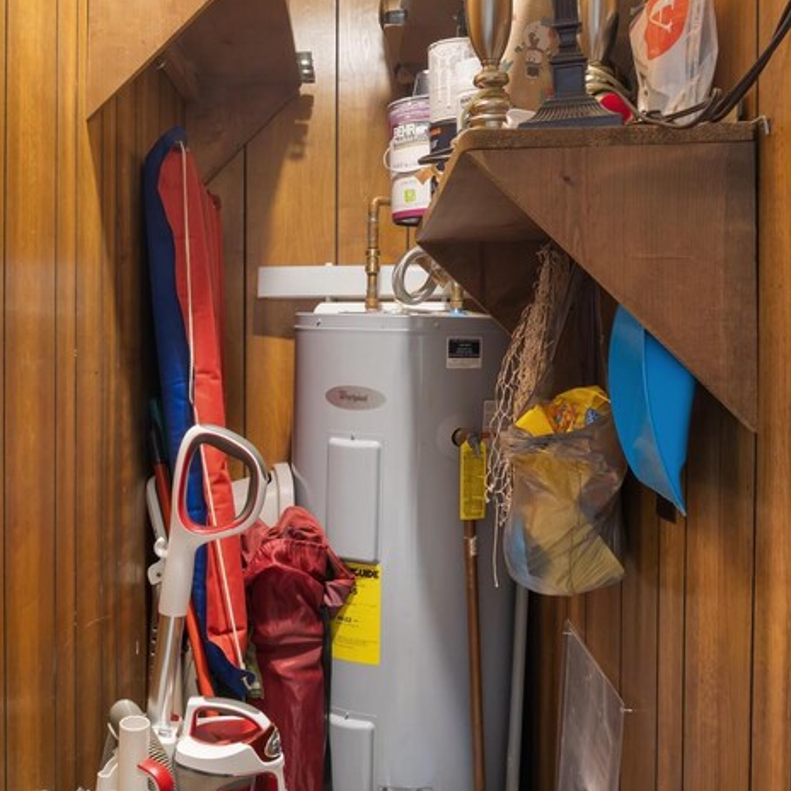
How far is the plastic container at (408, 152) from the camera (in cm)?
195.8
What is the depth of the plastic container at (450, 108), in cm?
163.3
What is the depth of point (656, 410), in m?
0.945
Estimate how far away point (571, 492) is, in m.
1.185
